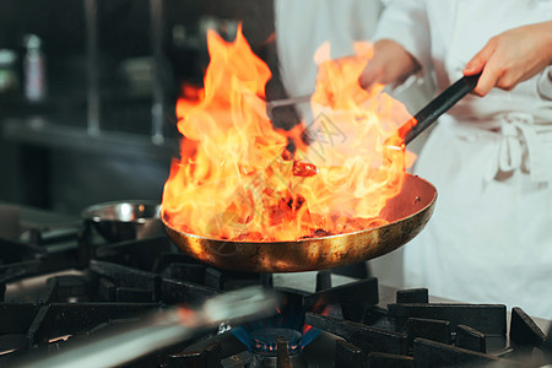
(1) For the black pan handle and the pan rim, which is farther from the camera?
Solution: The black pan handle.
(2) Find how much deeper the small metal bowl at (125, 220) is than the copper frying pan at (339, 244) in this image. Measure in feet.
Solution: 1.4 ft.
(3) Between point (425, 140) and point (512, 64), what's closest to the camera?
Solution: Point (512, 64).
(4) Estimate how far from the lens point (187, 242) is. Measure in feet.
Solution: 3.5 ft.
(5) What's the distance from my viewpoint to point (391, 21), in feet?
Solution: 5.4 ft.
